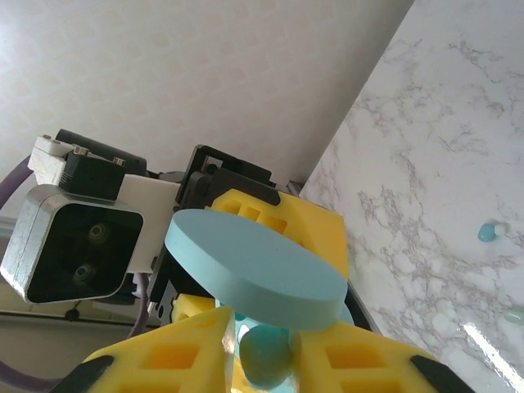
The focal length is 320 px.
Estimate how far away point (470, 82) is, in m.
0.431
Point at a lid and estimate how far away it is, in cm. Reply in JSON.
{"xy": [255, 265], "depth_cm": 7.6}
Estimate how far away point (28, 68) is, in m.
0.530
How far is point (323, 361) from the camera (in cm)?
6.2
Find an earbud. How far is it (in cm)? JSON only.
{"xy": [264, 356], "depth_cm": 8.1}
